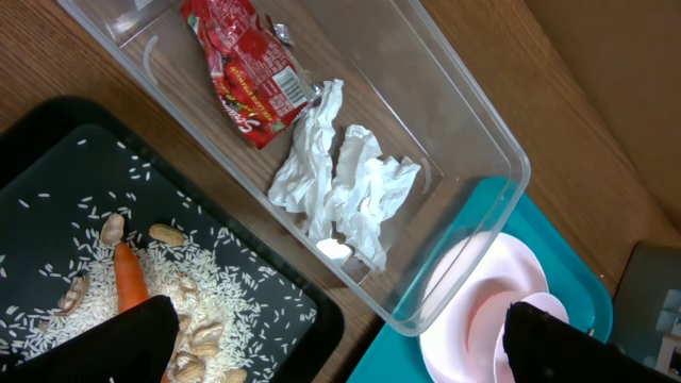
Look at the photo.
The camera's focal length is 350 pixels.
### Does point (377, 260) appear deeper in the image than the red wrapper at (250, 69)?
Yes.

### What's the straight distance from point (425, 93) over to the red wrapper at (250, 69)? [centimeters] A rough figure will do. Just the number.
15

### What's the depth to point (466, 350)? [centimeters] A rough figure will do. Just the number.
38

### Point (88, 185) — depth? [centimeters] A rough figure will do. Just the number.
25

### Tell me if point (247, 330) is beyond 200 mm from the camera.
Yes.

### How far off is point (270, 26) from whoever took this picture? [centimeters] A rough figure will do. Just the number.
29

